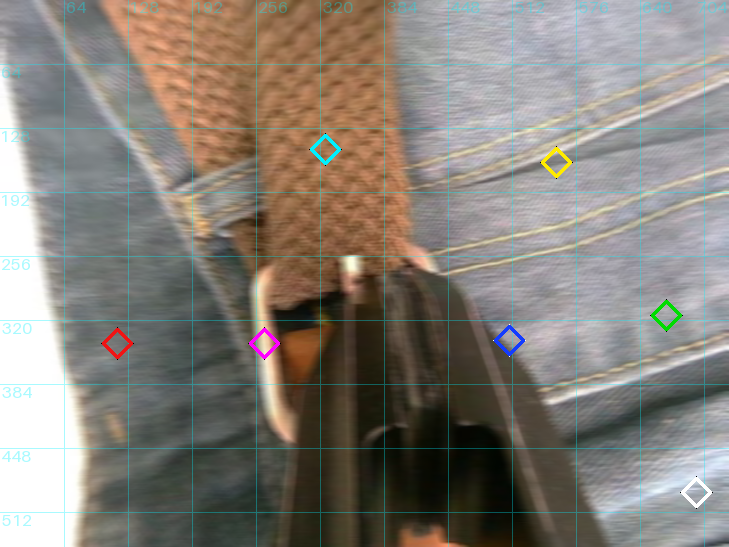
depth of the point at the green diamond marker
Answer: The depth is 0.104 m.
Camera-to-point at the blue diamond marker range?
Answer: The camera is 0.100 m from the point at the blue diamond marker.
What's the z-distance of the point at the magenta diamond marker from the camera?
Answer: Its depth is about 0.090 m.
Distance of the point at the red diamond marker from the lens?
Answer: I'd say 0.103 m.
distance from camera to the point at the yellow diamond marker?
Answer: 0.122 m.
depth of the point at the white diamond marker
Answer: Its depth is about 0.098 m.
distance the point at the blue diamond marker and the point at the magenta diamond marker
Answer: Looks like 0.054 m.
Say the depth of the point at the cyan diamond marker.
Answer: Close to 0.084 m.
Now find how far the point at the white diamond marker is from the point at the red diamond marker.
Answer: approx 0.136 m
